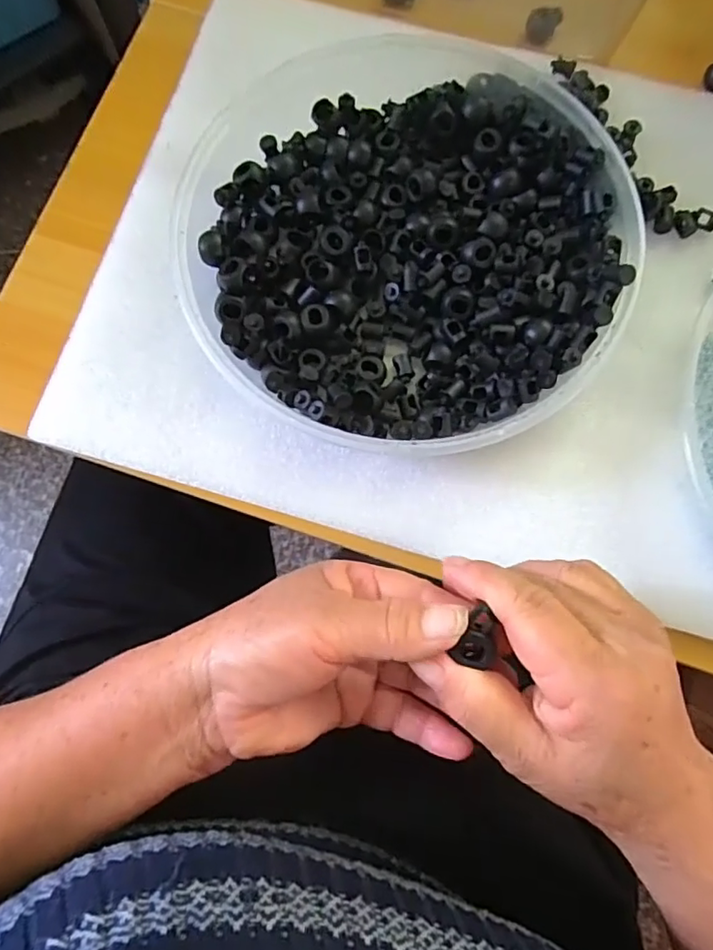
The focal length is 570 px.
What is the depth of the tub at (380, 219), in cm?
31.8
